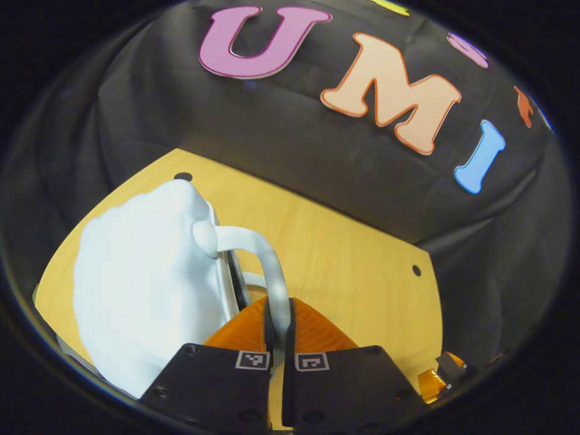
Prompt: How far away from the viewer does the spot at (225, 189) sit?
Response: Estimated at 52.2 centimeters.

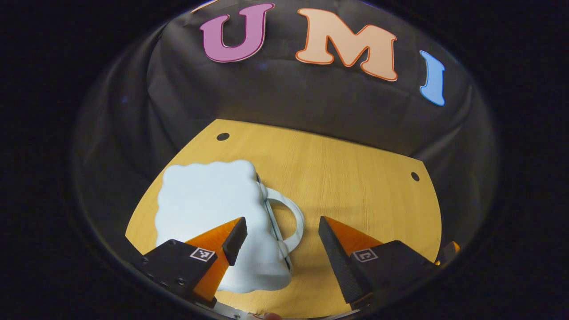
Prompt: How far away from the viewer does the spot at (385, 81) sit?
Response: Estimated at 30.8 centimeters.

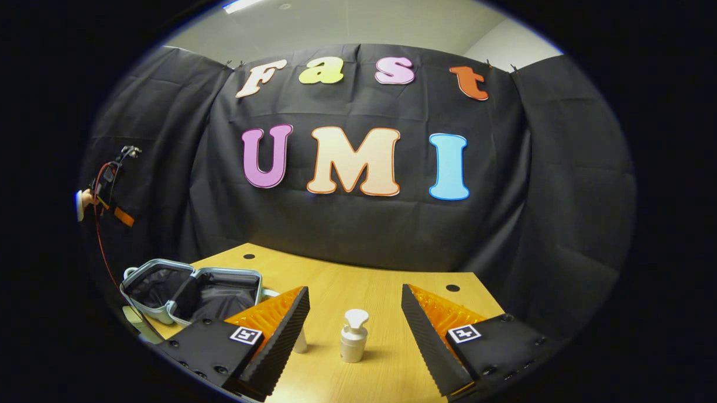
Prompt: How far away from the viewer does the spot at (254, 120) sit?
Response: Estimated at 75.4 centimeters.

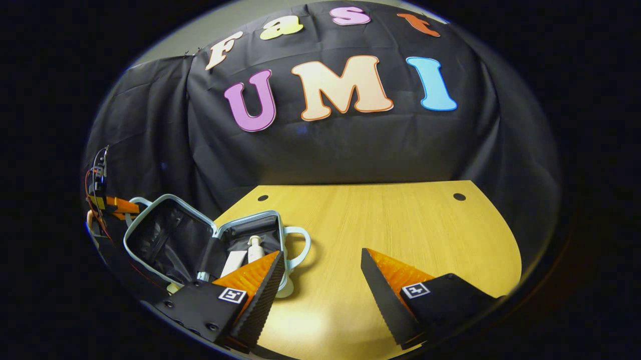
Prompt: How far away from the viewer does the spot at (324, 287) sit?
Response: Estimated at 29.5 centimeters.

